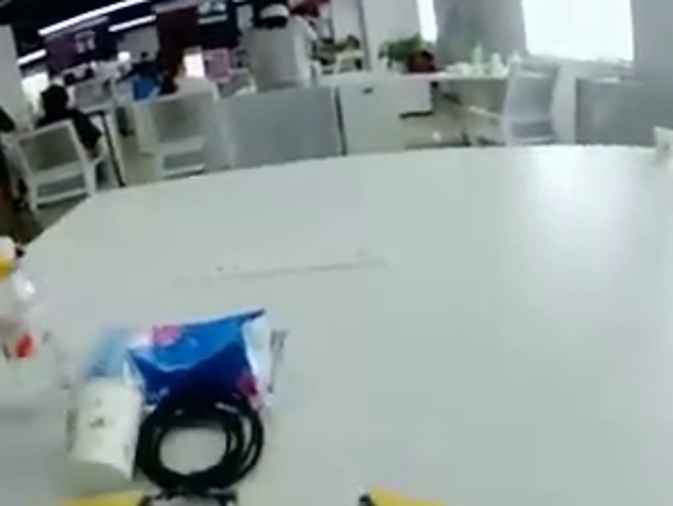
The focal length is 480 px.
Which is closer to where the photo was taken from, pixel [534, 265] or pixel [89, 10]?
pixel [534, 265]

Which is closer to where the photo was taken from, the white cup located at [105, 421] or the blue packet located at [193, 353]?
the white cup

Which is closer to where the photo was taken from, pixel [592, 346] or pixel [457, 199]?
pixel [592, 346]

Which is closer to where the photo was taken from, pixel [457, 353] or pixel [220, 10]?
pixel [457, 353]

